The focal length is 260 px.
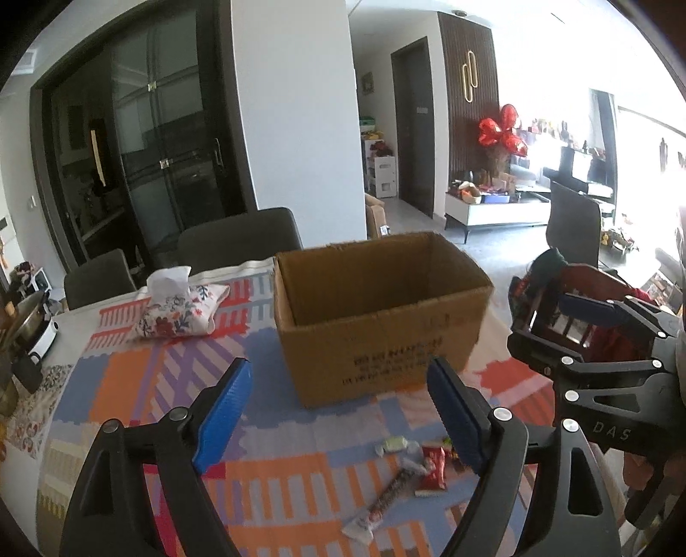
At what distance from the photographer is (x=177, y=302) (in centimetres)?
43.4

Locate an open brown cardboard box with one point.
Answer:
[377, 316]

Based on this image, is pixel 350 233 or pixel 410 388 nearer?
pixel 410 388

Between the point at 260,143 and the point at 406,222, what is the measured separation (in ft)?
6.378

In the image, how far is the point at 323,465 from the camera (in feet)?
0.815

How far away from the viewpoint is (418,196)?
9.827 ft

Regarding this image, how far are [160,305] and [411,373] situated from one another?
468 mm

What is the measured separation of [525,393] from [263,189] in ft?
4.442

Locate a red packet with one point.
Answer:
(437, 471)

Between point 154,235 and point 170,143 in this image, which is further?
point 154,235

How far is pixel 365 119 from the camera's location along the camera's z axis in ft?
11.241

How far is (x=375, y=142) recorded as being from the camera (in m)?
3.339

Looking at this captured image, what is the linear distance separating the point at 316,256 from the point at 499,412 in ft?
0.985

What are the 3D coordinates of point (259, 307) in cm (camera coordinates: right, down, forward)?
(-15.8, 3.2, 50.1)

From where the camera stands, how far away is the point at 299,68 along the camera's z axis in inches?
36.86

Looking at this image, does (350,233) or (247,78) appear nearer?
(247,78)

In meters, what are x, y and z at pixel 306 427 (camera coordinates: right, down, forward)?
(-0.041, 0.167, 0.291)

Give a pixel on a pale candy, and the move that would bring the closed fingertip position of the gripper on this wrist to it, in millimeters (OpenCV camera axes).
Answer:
[396,444], offset (64, 136, 124)

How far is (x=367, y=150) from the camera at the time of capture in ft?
11.171

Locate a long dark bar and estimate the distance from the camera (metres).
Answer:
(381, 501), 0.196 metres

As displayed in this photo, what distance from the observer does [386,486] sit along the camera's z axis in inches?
8.69

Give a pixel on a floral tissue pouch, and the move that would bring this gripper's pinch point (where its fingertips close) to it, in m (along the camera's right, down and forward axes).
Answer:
(179, 310), offset (-0.293, 0.001, 0.290)
